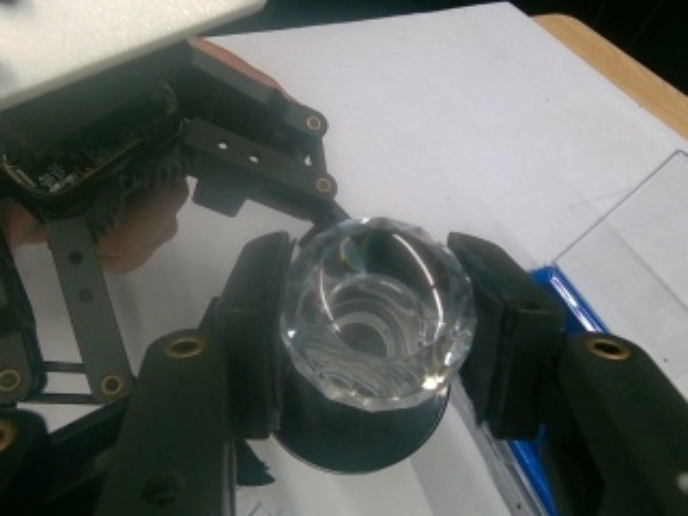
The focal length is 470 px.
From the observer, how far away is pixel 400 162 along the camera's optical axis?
336 mm

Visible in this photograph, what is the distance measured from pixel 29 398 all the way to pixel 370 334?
0.09 meters

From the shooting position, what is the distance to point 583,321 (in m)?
0.25

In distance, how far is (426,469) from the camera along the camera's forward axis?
0.689 feet

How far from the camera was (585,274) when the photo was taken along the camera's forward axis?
291 mm

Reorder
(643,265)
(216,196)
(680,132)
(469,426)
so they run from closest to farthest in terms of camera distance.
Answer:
(216,196) < (469,426) < (643,265) < (680,132)

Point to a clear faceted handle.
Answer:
(379,312)

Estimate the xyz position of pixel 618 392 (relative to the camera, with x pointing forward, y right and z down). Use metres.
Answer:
(0.061, 0.035, 0.017)

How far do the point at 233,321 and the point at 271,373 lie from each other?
0.01 metres

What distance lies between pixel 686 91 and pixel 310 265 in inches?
72.69

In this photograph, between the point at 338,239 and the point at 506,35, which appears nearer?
the point at 338,239

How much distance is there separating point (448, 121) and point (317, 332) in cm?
32.3

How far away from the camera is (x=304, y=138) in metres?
0.16

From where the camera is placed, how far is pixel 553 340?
0.08 meters

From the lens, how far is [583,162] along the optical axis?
0.36 meters

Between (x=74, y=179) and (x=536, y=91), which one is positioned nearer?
(x=74, y=179)

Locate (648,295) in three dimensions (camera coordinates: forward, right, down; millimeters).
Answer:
(287, 184, 23)

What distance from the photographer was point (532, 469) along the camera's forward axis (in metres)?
0.20
